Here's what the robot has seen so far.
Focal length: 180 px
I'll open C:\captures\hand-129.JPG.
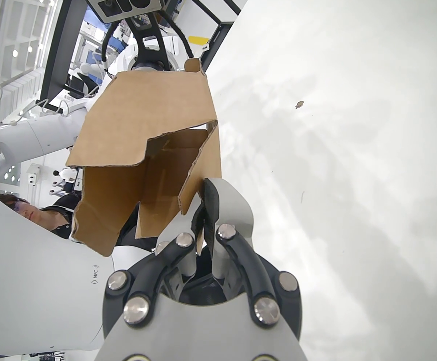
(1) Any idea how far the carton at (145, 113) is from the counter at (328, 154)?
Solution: About 240 millimeters.
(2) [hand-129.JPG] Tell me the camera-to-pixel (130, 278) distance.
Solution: About 66 millimeters.
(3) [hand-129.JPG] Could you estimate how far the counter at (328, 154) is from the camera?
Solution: About 249 millimeters.
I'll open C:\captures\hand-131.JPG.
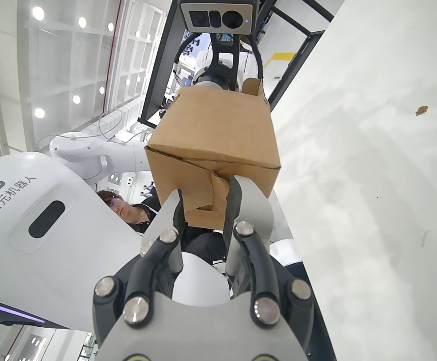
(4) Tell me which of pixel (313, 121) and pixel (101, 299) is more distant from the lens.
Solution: Pixel (313, 121).
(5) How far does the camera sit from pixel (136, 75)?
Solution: About 5028 millimeters.
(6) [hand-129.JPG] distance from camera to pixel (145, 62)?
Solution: About 235 millimeters.
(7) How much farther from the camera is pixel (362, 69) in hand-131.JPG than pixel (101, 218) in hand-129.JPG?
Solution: 215 millimeters.
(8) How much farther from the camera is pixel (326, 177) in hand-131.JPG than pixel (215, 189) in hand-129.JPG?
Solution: 200 millimeters.
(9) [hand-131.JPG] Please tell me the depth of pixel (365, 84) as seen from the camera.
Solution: About 302 millimeters.
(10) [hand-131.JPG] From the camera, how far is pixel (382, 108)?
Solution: About 259 millimeters.
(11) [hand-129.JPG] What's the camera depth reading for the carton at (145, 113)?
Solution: About 117 millimeters.
